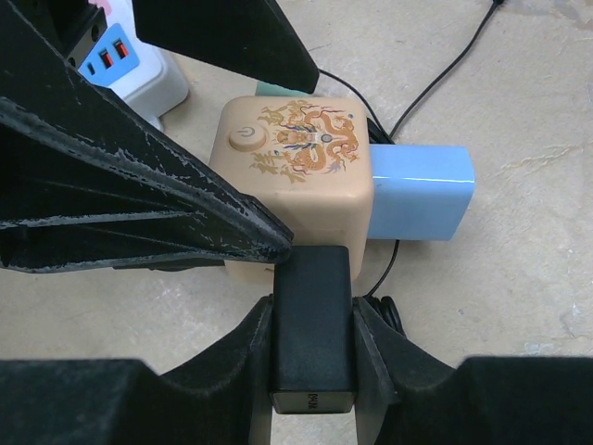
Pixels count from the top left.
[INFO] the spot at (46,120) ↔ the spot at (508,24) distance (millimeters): 236
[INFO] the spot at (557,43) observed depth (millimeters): 209
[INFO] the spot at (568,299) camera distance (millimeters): 184
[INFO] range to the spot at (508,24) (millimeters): 217
